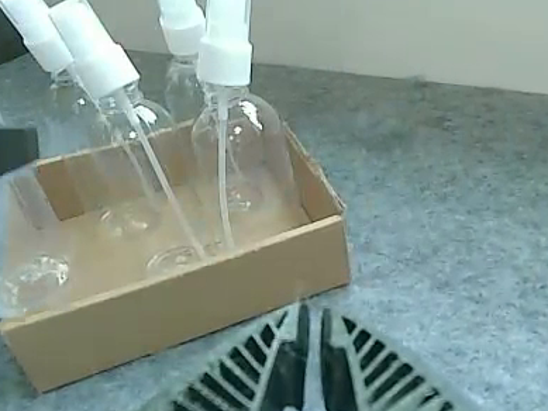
Is pixel 533,353 nearer the camera than pixel 228,210, or is it the reverse?
pixel 533,353
Could you work out the distance between pixel 228,210 and the box near 172,304? (Unit: centimetres) Number only.
5.1
Between pixel 372,346 and pixel 186,323, how far is it? (Unit: centimetres) Number only.
19.0
Range to the box near 172,304? (Unit: centimetres) Number only.
28.6
What is the depth value of pixel 186,323? (Unit: centimetres) Number only.
29.4
Is pixel 117,21 or is pixel 110,376 the farther one from the camera?
pixel 117,21
Please tell me the depth of pixel 409,344 as seen from the camera. (Unit: centimetres) Number only.
27.1
Depth estimate for pixel 372,346, please. (Unit: centimetres) Number only.
11.5
